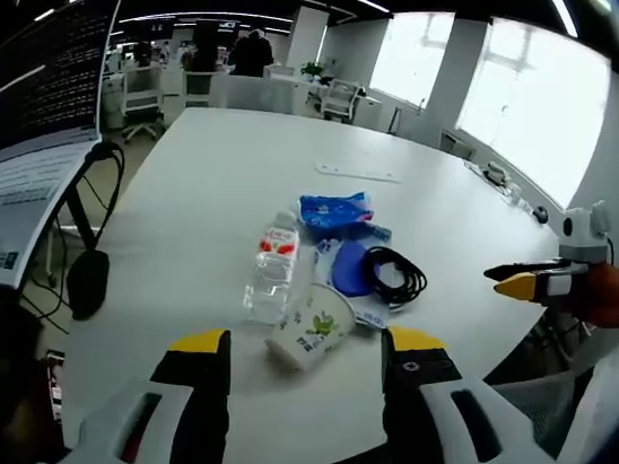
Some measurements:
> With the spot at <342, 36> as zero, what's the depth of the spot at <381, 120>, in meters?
approx. -1.00m
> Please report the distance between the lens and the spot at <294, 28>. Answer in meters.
approx. 4.22m
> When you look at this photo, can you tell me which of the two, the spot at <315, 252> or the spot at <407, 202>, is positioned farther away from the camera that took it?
the spot at <407, 202>
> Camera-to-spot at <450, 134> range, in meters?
approx. 2.15m
